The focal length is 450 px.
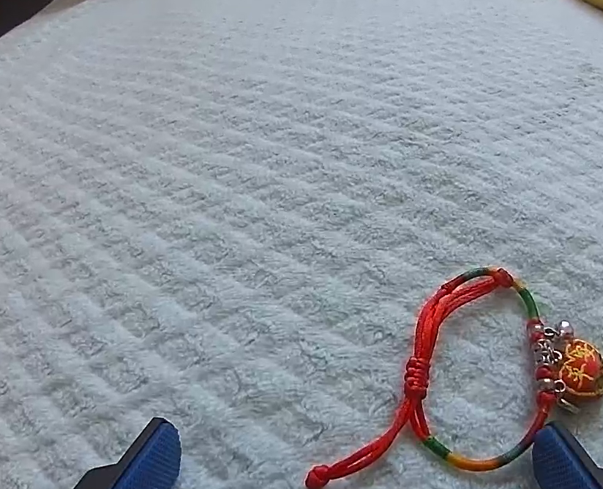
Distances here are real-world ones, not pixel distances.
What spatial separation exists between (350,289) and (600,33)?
1.438 feet

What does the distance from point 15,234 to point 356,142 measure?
0.566 ft

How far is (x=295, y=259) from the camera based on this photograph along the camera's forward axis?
0.525 ft

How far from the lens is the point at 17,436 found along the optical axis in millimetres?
118

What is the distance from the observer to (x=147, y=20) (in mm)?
405

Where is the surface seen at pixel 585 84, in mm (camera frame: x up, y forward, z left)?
(124, 263, -199)

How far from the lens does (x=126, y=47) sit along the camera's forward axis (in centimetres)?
35.1

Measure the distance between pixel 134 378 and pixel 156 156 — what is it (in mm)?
122

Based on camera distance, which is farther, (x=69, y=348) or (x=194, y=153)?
(x=194, y=153)

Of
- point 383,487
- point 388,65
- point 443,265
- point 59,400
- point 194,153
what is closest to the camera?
point 383,487

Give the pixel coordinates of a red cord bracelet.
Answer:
(451, 373)

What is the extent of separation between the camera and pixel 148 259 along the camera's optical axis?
6.58 inches

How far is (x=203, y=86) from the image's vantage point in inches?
10.55

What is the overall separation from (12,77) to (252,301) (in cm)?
39.2

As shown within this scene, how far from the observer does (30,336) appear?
5.76 inches

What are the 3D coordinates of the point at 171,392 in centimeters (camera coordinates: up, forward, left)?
(-4.4, 12.7, 4.0)

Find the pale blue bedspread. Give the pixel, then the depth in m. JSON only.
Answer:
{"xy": [247, 139], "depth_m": 0.219}

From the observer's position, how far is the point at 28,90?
32.0cm

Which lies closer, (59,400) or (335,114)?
(59,400)
